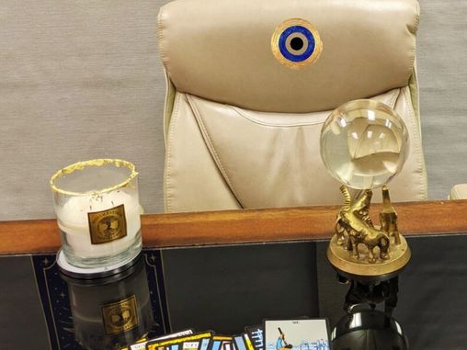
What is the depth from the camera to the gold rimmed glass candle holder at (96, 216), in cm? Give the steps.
Opposite edges: (96, 159), (96, 274)
Actual size across the line of sight ≈ 19.2 cm
Size in the image = 274 - 159 = 115 px
Focal length ≈ 720 px
Distance = focal length × actual size / size in the image = 720 × 19.2 / 115 = 120.2 cm
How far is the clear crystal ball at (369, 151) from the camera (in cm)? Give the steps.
Opposite edges: (363, 99), (363, 190)
Actual size across the line of sight ≈ 15.1 cm
Size in the image = 190 - 99 = 91 px
Distance = focal length × actual size / size in the image = 720 × 15.1 / 91 = 119.5 cm
